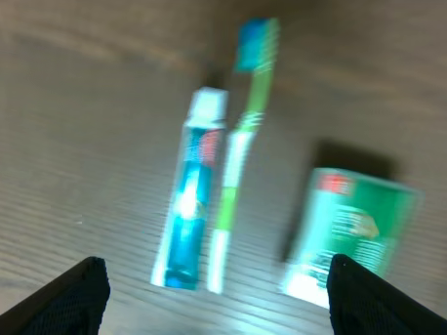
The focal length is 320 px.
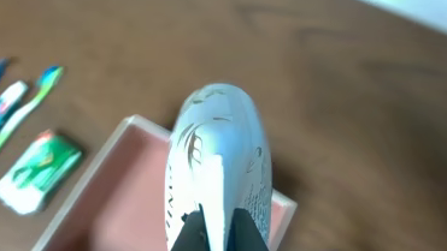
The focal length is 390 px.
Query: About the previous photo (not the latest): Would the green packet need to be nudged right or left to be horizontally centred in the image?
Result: Left.
